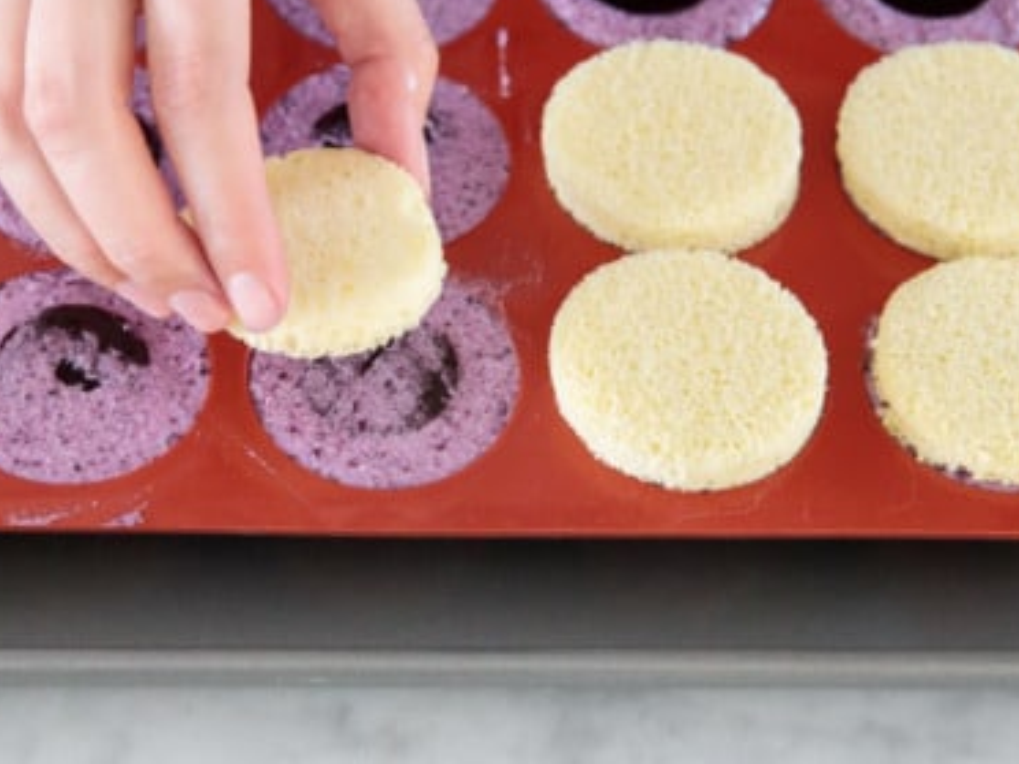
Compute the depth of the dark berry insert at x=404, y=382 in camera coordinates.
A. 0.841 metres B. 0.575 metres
B
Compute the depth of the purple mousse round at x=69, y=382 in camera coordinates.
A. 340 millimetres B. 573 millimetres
B
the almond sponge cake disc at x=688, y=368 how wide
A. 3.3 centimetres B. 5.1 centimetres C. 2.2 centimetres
B
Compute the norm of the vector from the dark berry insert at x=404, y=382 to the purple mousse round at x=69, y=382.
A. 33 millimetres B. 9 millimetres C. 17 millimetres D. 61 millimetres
D
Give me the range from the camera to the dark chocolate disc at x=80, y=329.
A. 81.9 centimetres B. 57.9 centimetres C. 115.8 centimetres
B
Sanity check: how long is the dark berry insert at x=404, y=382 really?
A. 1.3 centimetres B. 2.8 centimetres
B
